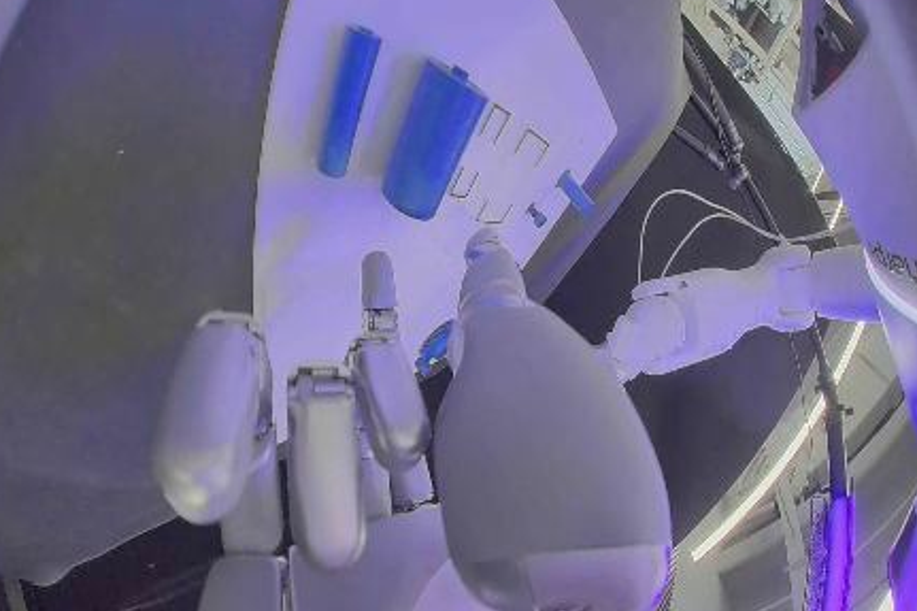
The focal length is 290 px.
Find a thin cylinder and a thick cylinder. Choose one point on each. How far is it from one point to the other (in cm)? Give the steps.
Thin cylinder: pixel (345, 98), depth ≈ 9.2 cm
Thick cylinder: pixel (430, 139), depth ≈ 12.3 cm
Difference across the image ≈ 3.2 cm
Depth difference = 12.3 - 9.2 = 3.1 cm
Total distance = √(difference across the image² + depth difference²) = √(3.2² + 3.1²) = 4.5 cm
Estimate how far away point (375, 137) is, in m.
0.128
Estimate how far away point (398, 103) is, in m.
0.121
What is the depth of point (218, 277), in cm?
12.3
